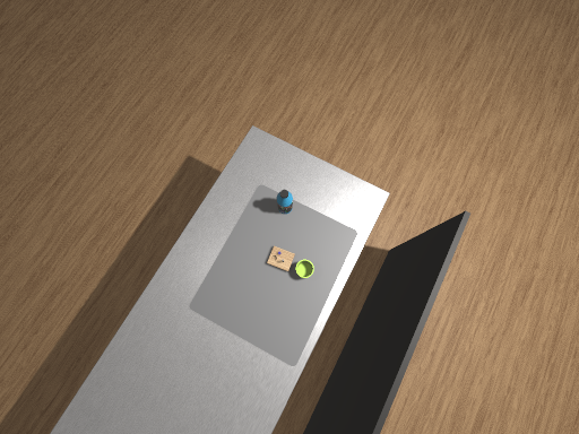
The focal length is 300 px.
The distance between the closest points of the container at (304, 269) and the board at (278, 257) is 2.3 centimetres.
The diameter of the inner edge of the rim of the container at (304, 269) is 5.9 centimetres.
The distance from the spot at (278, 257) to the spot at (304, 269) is 11.0 centimetres.
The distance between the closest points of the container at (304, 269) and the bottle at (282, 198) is 20.0 centimetres.
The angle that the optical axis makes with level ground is 75 degrees.
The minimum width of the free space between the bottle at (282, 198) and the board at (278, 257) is 13.7 centimetres.
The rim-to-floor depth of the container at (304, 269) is 4.4 centimetres.
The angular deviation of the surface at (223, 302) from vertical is 90 degrees.
